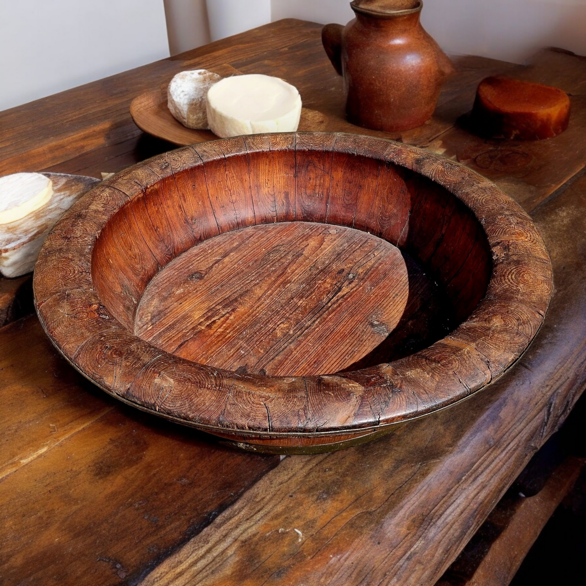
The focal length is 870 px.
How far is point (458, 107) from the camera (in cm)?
134.5
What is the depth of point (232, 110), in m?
1.11
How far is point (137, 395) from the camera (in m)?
0.71
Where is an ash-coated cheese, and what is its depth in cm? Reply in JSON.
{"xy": [190, 97], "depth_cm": 116.2}
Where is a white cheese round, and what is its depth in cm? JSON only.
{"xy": [252, 105], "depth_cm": 112.3}
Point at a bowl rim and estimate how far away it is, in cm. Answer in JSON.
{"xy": [301, 392], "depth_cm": 71.2}
